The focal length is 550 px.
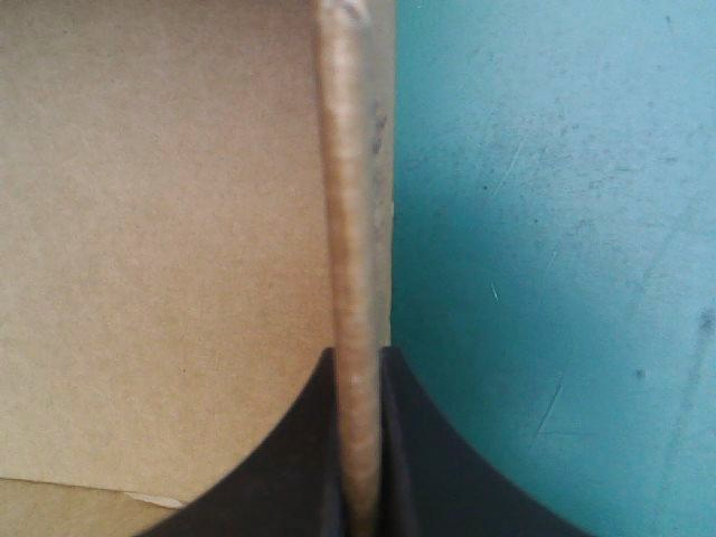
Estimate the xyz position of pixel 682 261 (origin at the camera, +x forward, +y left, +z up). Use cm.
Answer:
(26.2, -15.3, -0.9)

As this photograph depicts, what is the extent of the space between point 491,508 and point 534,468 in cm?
24.0

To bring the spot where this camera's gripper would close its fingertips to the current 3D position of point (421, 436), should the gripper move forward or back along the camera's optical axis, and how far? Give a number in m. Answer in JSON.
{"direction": "back", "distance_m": 0.039}

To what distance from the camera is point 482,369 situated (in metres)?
0.291

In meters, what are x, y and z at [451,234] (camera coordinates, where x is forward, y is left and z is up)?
(0.302, -0.052, 0.004)

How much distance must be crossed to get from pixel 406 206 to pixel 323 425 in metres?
0.234

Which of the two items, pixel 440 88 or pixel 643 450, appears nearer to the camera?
pixel 643 450

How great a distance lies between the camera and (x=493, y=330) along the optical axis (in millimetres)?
290

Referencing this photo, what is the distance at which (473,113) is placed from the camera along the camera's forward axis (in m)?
0.303

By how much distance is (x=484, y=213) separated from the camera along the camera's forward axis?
0.972 feet

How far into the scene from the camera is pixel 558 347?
27.8cm

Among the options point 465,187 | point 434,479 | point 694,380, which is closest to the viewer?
point 434,479

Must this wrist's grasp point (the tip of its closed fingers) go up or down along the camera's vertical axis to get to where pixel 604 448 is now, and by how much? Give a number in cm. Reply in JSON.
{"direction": "down", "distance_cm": 6.7}

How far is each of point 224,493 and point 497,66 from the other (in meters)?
0.280

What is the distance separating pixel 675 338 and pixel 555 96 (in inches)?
5.19

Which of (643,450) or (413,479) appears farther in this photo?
(643,450)

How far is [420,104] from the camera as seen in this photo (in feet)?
1.030

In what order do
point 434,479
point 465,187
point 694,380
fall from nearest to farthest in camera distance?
point 434,479 → point 694,380 → point 465,187

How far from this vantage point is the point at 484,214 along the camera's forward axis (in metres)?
0.296

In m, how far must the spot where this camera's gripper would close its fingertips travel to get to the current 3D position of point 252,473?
0.052

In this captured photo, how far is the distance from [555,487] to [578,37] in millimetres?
227

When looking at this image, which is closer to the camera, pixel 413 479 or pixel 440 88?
pixel 413 479

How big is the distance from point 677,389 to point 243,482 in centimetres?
25.2

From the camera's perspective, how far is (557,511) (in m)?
0.273

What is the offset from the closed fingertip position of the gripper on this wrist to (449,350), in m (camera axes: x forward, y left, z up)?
(0.175, -0.048, -0.026)

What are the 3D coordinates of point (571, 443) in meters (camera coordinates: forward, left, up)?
(0.273, -0.105, -0.099)

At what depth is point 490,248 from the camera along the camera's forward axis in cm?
29.4
